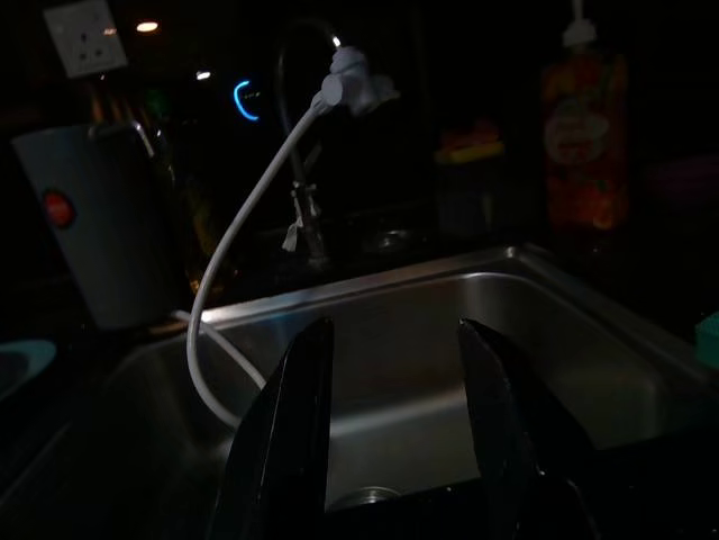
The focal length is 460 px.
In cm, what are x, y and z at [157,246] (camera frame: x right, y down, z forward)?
(-25.5, -2.3, 57.5)

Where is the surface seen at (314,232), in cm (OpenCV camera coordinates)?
(-6.2, -4.4, 61.2)

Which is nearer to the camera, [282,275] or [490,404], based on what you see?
[490,404]

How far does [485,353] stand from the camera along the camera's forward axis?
3.69 inches

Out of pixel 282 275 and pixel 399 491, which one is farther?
pixel 282 275

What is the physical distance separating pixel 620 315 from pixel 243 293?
45.4cm

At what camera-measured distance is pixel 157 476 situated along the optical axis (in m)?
0.55

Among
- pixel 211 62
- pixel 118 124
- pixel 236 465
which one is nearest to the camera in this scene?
pixel 236 465

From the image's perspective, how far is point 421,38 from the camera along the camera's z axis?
62.9 cm

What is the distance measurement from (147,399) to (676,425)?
53.3 cm

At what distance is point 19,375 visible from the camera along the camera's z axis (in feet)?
1.54

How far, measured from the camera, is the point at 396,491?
53.0 centimetres

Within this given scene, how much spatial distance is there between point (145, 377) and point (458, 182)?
1.541 ft

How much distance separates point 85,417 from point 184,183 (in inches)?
11.59

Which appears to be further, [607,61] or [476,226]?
[476,226]

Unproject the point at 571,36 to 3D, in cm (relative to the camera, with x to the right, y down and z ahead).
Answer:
(23.9, -25.9, 51.4)

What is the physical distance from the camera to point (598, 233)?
55.4 centimetres

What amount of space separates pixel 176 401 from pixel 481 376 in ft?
1.86

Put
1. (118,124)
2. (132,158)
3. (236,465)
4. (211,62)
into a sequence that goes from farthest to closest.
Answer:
(211,62) → (132,158) → (118,124) → (236,465)

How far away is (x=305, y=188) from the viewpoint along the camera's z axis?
0.59 meters

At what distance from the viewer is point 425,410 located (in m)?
0.62

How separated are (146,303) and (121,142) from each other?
0.20 metres

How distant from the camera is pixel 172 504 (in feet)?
1.78
